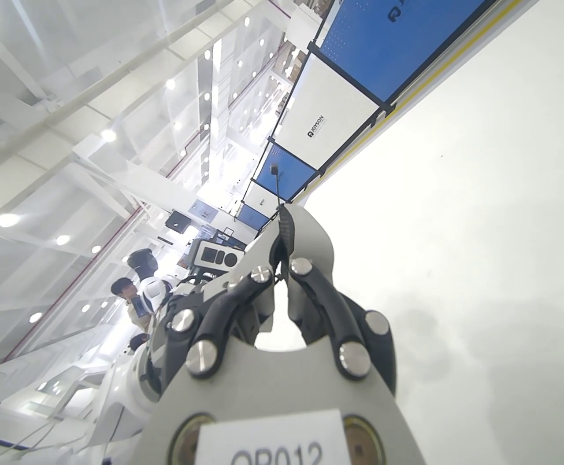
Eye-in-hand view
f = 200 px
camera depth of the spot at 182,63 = 3.21m
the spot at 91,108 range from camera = 2.59m
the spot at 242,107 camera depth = 5.32m
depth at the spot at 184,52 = 3.24m
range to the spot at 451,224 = 0.21m
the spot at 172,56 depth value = 3.16m
